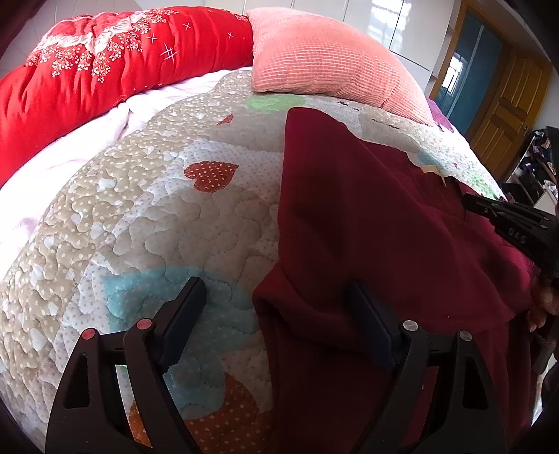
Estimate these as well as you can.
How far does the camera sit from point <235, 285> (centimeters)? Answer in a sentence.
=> The distance from the camera to point <235, 285> is 11.4 cm.
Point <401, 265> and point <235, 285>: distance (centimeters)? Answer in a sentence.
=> The distance of point <401, 265> from point <235, 285> is about 10.3 cm.
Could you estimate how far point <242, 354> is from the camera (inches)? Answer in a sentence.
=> In camera coordinates, point <242, 354> has a depth of 3.6 in.
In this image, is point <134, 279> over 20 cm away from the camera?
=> no
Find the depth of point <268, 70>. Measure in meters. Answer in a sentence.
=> The z-distance from the camera to point <268, 70> is 0.258 m.
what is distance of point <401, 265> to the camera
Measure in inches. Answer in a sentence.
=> From where the picture was taken, point <401, 265> is about 4.8 in away.
